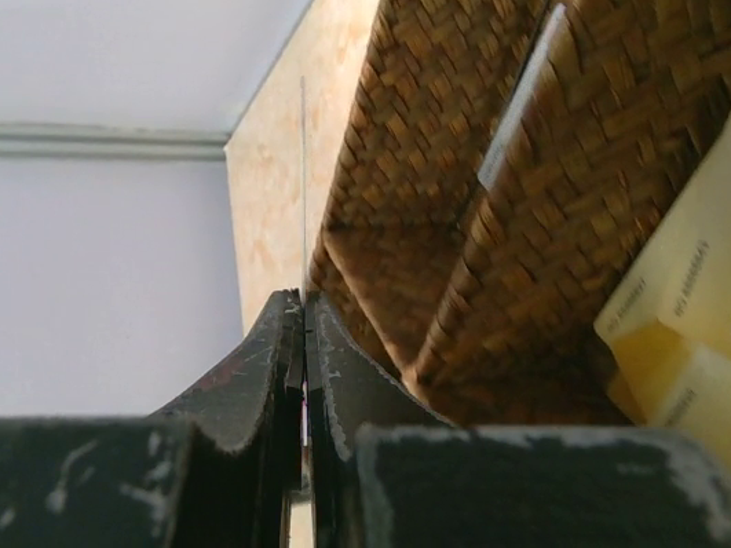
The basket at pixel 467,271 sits 5.9 centimetres from the gripper's fingertips.
